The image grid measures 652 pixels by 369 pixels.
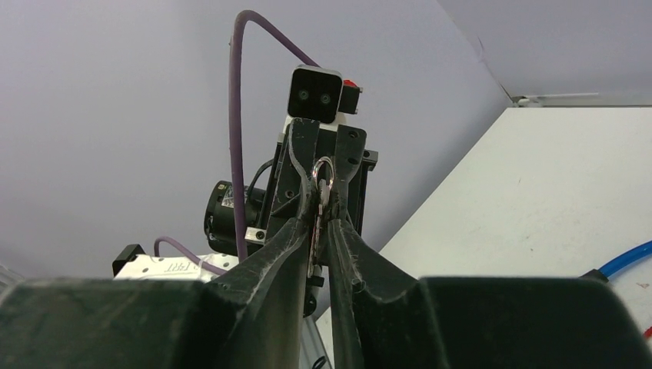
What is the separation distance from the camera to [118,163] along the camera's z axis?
659 millimetres

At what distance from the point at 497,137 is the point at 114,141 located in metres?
0.821

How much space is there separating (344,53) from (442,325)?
0.755 metres

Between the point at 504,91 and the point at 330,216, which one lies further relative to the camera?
the point at 504,91

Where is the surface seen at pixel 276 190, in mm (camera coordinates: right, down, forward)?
(-32, 4, 230)

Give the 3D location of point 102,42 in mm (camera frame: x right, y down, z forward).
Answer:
(-408, -261, 609)

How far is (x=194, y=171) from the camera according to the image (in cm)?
69.8

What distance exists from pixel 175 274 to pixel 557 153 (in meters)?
0.659

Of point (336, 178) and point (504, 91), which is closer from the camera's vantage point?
point (336, 178)

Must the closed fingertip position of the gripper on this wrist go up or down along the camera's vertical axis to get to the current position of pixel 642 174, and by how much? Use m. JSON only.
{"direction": "up", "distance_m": 0.031}

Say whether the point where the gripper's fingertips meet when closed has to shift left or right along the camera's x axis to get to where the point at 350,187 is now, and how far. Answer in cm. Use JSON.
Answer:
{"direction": "right", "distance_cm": 2.3}

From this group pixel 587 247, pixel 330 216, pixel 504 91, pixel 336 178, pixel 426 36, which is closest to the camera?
pixel 330 216

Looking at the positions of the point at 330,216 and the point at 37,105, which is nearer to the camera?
the point at 330,216

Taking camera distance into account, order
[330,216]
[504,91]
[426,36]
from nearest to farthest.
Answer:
[330,216] < [426,36] < [504,91]

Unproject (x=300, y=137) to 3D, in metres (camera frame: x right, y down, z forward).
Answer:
(-0.017, -0.033, 0.236)

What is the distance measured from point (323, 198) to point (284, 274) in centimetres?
7.4

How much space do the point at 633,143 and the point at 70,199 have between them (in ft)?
3.263

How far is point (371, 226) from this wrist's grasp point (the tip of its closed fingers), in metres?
0.699

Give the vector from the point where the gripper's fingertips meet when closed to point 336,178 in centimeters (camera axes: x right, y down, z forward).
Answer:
(1.0, -2.1, 4.1)

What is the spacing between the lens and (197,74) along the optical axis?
0.661m

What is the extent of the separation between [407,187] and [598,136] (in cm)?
38.6

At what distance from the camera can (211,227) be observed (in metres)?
0.305

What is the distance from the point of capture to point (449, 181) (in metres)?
0.787

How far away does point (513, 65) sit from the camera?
2.453 feet

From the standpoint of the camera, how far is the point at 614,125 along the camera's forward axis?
554 mm

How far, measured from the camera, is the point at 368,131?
2.549 feet

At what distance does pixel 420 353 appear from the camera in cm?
3.2
